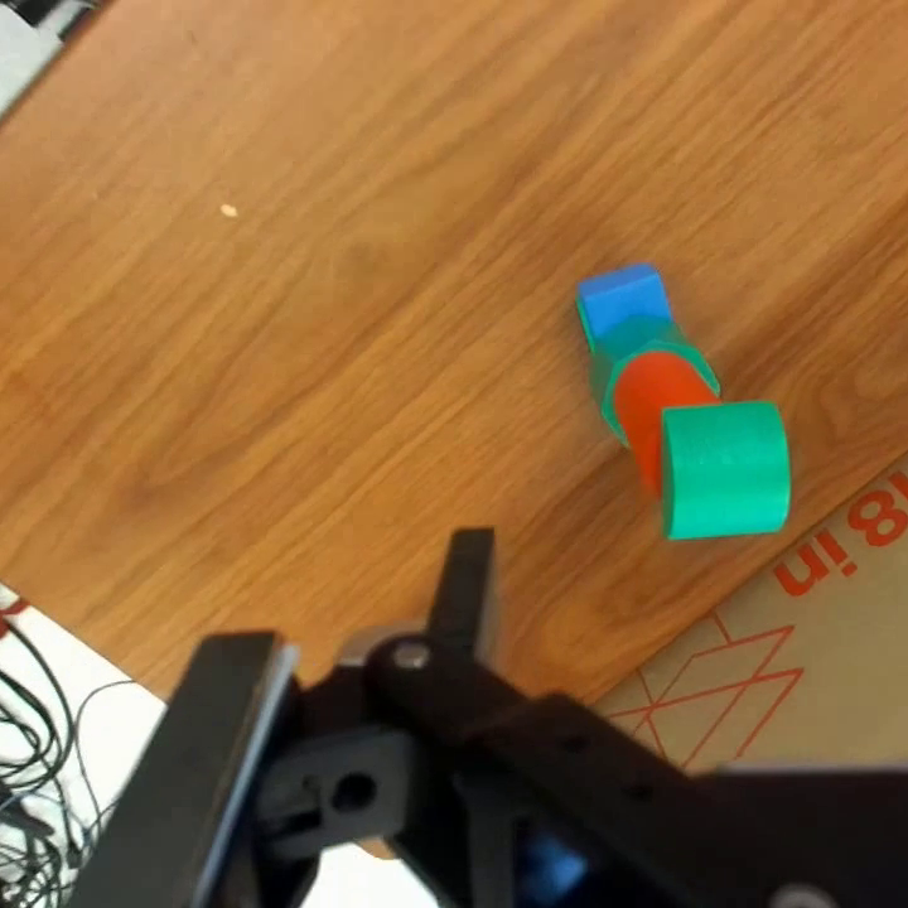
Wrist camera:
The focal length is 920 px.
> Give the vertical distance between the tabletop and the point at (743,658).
Roughly 27 millimetres.
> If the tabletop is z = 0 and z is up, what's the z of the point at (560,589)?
Roughly 0 millimetres.
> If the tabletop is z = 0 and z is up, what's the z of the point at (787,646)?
Roughly 36 millimetres.
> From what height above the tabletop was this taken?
Roughly 372 millimetres.
